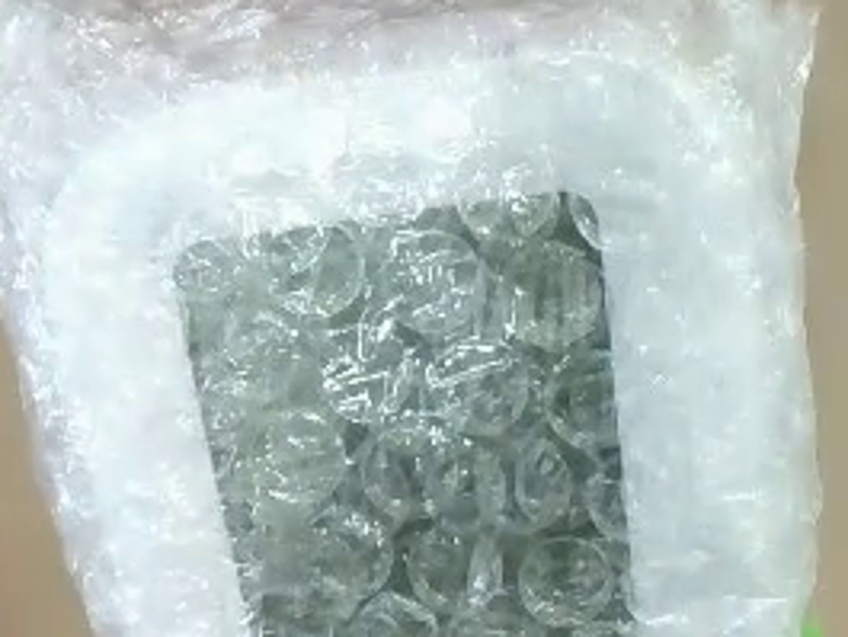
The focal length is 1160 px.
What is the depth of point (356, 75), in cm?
9.7
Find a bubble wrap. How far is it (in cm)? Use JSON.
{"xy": [398, 280], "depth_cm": 10.1}
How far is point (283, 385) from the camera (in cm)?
10.4
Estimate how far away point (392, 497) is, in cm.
10.7
